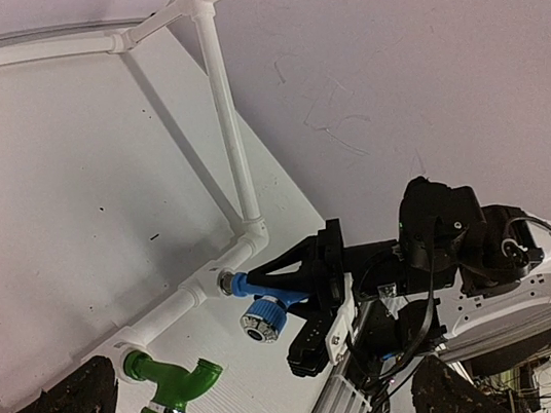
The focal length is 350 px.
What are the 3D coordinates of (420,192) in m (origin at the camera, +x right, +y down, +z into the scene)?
(0.117, -0.011, 0.265)

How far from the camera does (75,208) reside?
36.4cm

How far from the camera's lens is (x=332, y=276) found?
1.007ft

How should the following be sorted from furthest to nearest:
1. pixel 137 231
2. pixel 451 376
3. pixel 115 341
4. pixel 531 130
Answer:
pixel 531 130 → pixel 137 231 → pixel 115 341 → pixel 451 376

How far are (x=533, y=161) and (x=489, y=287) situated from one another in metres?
0.369

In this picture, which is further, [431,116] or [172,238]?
[431,116]

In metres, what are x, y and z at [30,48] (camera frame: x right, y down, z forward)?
(-0.363, -0.233, 0.394)

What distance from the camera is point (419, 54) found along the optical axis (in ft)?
1.706

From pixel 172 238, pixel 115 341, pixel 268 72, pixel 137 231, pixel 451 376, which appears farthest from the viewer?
pixel 268 72

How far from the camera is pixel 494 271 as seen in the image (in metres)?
0.270

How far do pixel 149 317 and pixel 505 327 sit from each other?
74.4cm

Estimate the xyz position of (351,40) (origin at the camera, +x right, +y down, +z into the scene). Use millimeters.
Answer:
(135, -292, 561)

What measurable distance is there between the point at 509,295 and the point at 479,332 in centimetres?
34.7

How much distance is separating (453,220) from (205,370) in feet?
0.749

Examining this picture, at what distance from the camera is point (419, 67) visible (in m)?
0.529

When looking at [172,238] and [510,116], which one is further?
[510,116]

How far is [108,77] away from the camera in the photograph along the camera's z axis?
487mm

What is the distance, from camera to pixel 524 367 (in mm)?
2313

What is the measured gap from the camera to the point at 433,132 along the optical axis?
565mm

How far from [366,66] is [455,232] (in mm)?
404

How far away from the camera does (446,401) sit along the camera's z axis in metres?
0.074

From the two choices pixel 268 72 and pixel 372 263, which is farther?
pixel 268 72

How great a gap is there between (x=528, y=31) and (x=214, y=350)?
668mm
